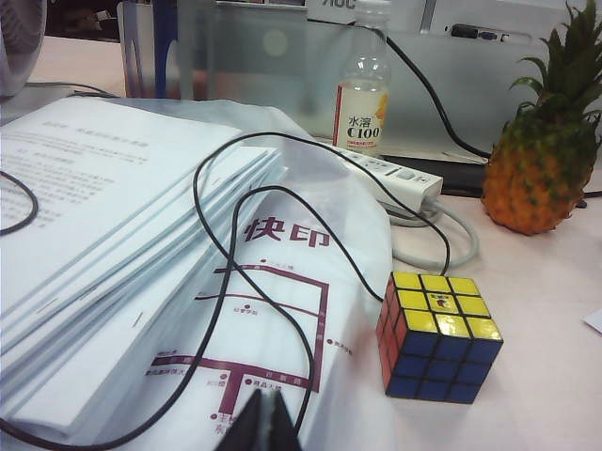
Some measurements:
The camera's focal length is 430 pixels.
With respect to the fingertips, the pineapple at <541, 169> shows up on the right side of the frame.
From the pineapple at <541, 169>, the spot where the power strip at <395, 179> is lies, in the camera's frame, 5.4 in left, 0.3 in down and 1.2 in forward.
